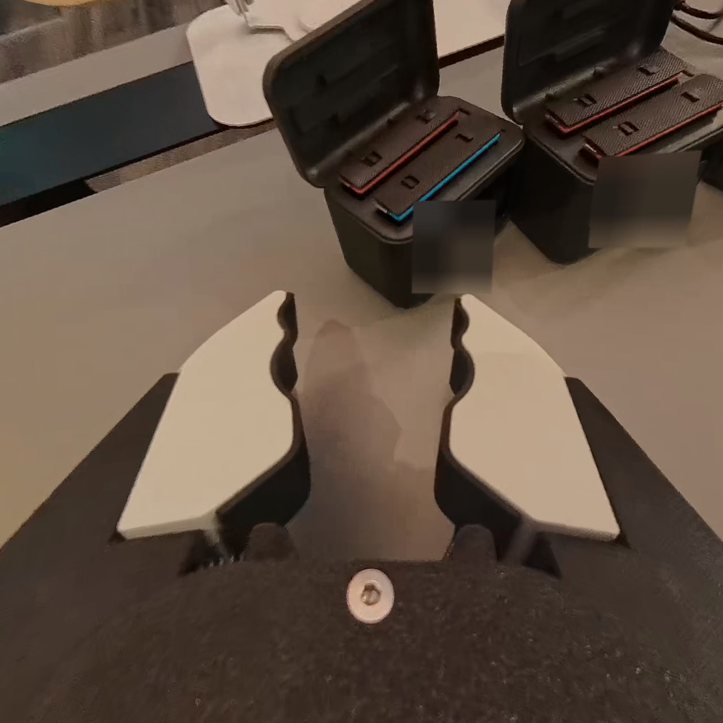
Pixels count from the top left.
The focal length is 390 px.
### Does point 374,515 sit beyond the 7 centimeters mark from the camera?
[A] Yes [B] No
[A]

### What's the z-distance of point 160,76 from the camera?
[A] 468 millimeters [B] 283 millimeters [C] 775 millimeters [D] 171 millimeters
[B]

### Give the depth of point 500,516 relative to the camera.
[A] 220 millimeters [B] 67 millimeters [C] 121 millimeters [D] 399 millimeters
[B]

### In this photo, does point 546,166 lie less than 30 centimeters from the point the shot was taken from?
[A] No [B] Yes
[B]

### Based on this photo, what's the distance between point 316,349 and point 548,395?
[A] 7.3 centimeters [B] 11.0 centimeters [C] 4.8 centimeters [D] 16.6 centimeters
[B]

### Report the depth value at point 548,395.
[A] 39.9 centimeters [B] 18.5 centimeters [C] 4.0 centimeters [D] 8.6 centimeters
[D]

